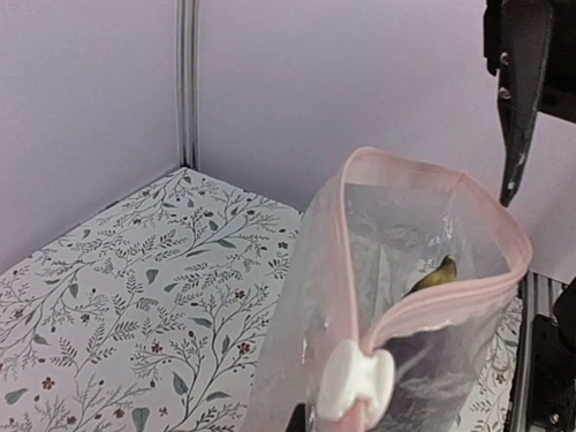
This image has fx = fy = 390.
What's the depth to pixel (272,119) (inches)? No need to be exact. Number only.
28
What's the distance from my viewpoint to pixel (475,165) (inches)? No need to be exact. Number only.
22
What's the as-the-crow-flies distance from pixel (475,165) to pixel (69,371) (inches)? No need to be exact. Number only.
25
What depth would a depth sensor at the camera report for pixel (555,389) (inches)? No need to be exact. Number only.
15
Need depth of pixel (554,286) from the camera. Give it in inches. No need to be exact. Number only.
22
Work out which of pixel (69,371) and pixel (213,177) is closer to the camera.
pixel (69,371)
Find the real distance, not the image one, between pixel (272,119) and pixel (555,389). Give it in inches. No need to be exact. Number only.
25
Pixel (297,53) closer than 30 inches to the lens?
yes
